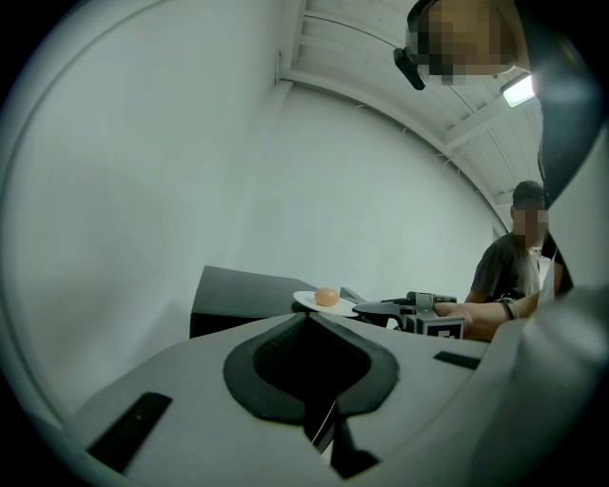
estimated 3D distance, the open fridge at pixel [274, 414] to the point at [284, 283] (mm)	Open fridge not found.
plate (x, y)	[307, 301]
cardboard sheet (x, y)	Not visible.
